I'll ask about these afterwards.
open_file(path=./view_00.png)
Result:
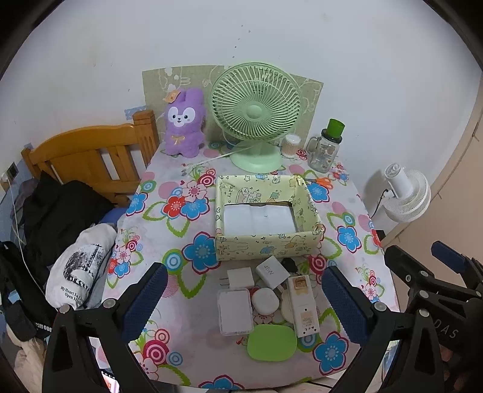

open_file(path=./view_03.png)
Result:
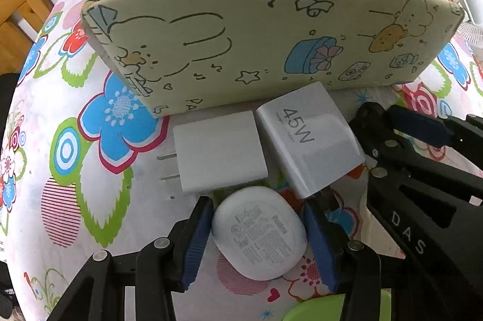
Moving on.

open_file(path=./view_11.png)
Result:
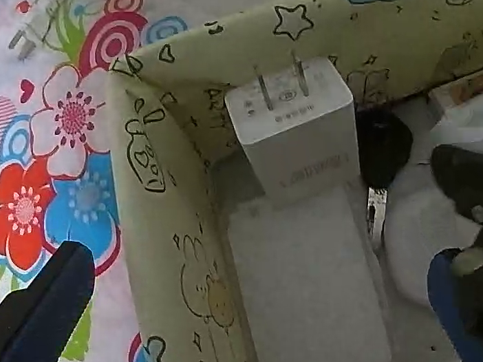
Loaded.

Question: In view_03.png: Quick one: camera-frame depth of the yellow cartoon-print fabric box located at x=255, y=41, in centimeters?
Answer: That's 8cm.

